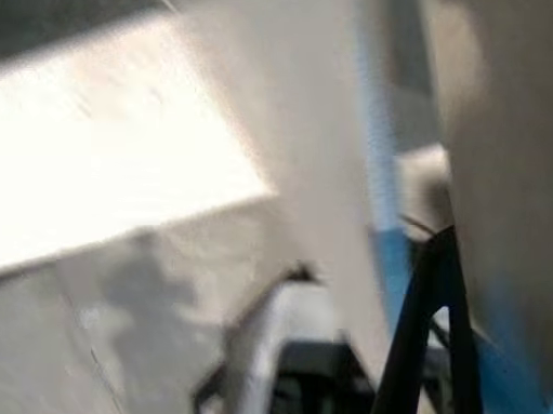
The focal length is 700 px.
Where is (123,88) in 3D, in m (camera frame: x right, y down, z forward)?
(-0.071, -0.058, 0.376)

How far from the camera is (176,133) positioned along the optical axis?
373 millimetres

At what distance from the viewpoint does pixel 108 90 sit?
0.379 meters

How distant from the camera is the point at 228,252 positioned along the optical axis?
4.200 feet

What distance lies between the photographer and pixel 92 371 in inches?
55.68

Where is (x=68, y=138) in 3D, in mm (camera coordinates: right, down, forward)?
(-101, -33, 391)

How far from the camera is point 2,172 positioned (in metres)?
0.405

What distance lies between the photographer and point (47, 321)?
142.3 cm

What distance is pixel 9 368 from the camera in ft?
4.824

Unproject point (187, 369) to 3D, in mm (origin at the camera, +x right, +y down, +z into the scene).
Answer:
(-159, 305, 1350)

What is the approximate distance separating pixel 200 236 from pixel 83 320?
294mm

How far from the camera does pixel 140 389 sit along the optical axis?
4.560ft

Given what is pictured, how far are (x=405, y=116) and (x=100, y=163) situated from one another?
0.525 ft

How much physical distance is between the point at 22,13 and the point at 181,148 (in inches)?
14.86

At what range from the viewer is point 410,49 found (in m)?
0.330

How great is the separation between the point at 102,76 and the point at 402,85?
5.87 inches
